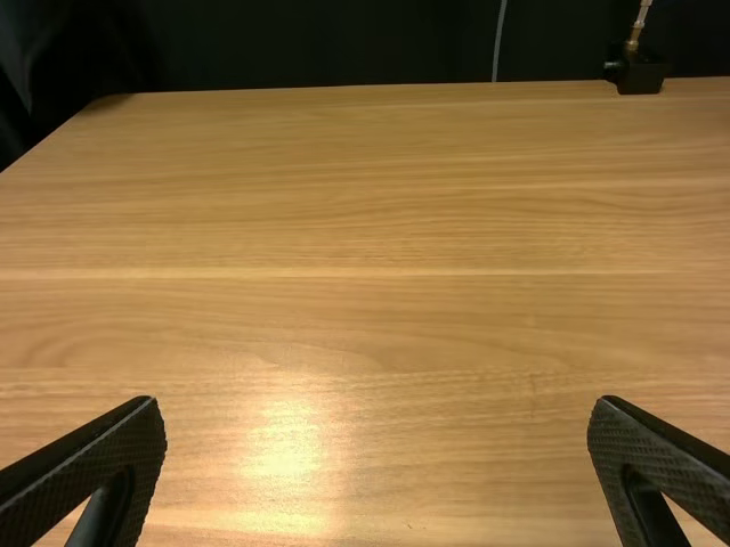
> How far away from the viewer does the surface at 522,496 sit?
Measured from the camera, the surface at 522,496 is 0.199 m away.
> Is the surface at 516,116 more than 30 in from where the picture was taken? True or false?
false
